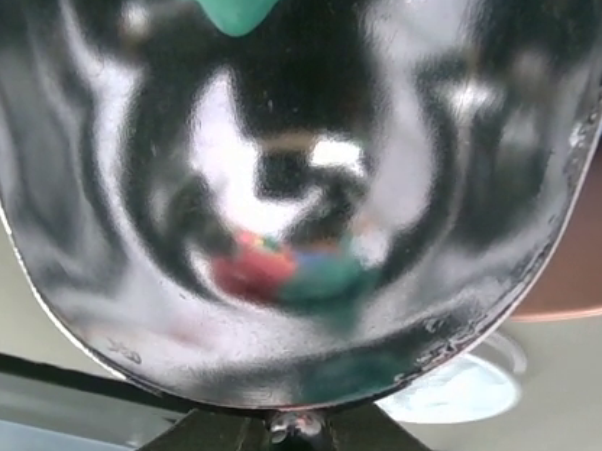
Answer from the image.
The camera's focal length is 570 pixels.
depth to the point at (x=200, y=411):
3.4 inches
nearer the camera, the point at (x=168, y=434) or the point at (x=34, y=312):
The point at (x=168, y=434)
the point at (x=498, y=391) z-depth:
8.3 inches
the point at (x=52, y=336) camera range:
11.7 inches
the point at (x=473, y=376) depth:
8.2 inches
